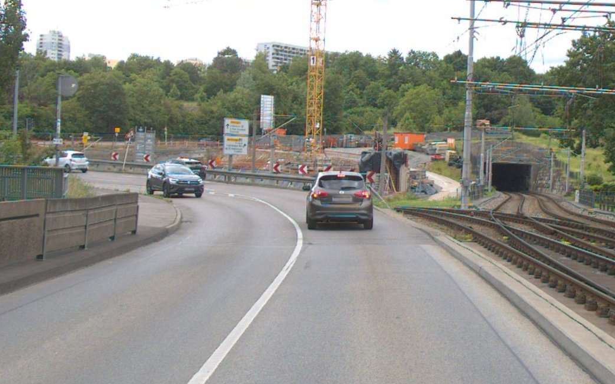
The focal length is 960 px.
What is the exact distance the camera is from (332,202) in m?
24.9

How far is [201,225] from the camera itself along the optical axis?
1093 inches

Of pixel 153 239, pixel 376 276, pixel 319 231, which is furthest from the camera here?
pixel 319 231

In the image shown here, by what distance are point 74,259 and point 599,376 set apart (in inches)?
368

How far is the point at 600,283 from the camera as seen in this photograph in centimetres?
1409

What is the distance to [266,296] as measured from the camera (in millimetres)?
11971

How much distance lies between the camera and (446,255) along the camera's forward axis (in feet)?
59.6

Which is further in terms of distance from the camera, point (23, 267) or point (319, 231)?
point (319, 231)

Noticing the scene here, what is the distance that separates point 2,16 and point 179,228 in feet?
23.2

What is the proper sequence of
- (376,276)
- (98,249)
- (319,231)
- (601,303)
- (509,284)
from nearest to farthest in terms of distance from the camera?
(601,303)
(509,284)
(376,276)
(98,249)
(319,231)

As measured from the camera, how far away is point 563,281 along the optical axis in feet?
44.3

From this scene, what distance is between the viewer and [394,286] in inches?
514

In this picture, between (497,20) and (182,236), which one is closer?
(182,236)

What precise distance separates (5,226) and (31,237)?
960 millimetres

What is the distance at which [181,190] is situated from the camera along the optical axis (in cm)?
4537

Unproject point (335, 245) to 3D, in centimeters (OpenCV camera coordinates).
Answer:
(60, 109, 2048)

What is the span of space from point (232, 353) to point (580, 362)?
2919 millimetres

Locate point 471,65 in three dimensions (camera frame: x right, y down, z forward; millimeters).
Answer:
(9751, -7170, 56216)

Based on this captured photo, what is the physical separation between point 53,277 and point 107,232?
4395mm

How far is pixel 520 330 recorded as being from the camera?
9.34 meters

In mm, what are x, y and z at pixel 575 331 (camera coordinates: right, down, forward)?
(2437, 1214, 8554)

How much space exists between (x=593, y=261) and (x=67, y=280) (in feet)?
32.3

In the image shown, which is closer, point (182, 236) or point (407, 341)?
point (407, 341)
